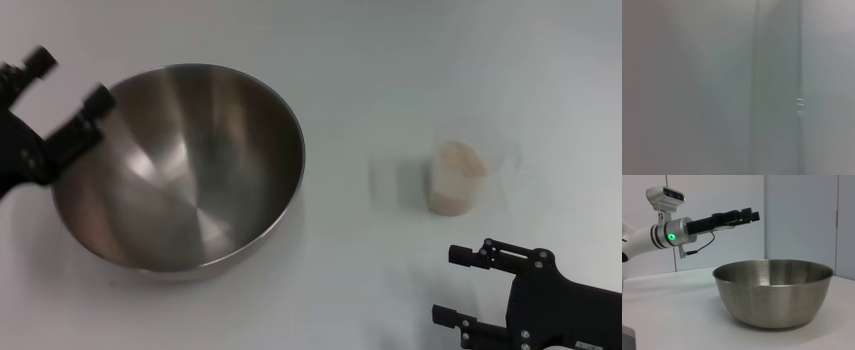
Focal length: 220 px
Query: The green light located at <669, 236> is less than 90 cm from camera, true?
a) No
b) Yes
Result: b
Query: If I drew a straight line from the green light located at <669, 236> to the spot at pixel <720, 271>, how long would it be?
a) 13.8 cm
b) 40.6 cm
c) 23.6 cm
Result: a
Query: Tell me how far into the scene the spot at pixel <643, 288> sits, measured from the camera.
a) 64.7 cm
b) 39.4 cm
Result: a
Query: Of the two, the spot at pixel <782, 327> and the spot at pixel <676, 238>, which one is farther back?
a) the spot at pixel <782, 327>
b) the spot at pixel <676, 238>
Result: b
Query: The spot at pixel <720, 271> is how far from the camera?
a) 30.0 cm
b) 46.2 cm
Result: b
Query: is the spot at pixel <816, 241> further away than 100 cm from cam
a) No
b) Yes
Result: a
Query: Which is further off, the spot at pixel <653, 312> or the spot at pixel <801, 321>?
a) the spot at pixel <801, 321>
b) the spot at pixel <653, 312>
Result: b
